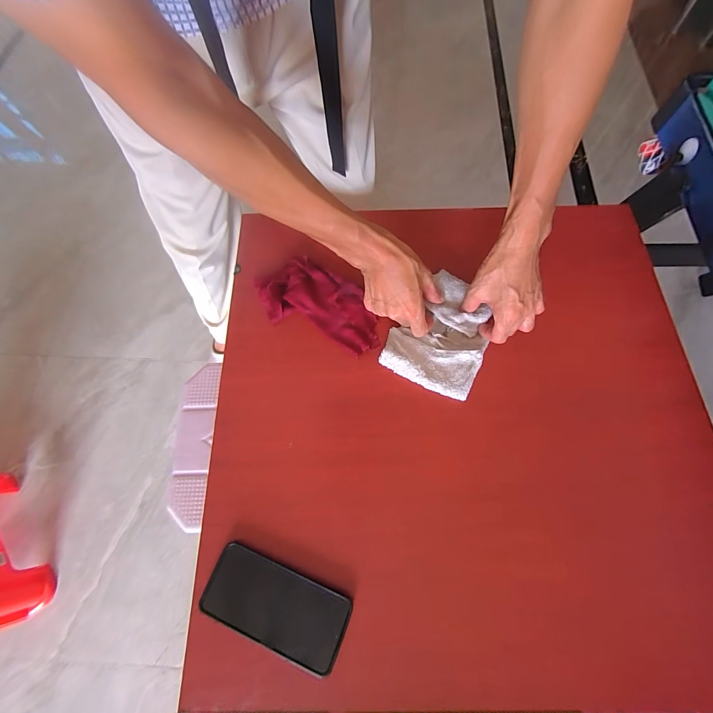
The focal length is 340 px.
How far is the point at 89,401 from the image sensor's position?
41.63 inches

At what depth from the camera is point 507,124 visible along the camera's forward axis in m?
1.478

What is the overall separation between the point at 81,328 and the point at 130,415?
361mm

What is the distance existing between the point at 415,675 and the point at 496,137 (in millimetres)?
1736

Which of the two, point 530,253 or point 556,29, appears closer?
point 556,29

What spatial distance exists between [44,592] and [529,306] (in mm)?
1302

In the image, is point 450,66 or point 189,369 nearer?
point 189,369

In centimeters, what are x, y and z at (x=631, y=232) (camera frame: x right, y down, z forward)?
(47.9, -21.5, 59.0)

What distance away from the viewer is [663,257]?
573mm

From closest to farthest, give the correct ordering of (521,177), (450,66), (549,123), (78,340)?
(549,123)
(521,177)
(78,340)
(450,66)

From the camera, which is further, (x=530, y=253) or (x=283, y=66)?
(x=283, y=66)

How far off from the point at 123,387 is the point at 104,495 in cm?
31.8

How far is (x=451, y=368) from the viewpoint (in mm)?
492

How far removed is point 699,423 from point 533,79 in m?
0.497

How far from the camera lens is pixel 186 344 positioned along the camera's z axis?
1.146m

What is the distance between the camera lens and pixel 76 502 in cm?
94.7

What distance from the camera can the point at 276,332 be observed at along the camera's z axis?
21.31 inches

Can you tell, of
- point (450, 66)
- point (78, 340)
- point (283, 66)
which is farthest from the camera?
point (450, 66)

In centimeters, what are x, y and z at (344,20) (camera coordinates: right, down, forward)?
(-1.5, -44.9, 45.4)

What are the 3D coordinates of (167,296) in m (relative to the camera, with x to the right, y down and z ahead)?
(-0.668, -0.213, 1.196)

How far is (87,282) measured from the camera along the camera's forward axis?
1.195 meters

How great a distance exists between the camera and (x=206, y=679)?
1.250ft

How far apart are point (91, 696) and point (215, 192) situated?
117.0 cm
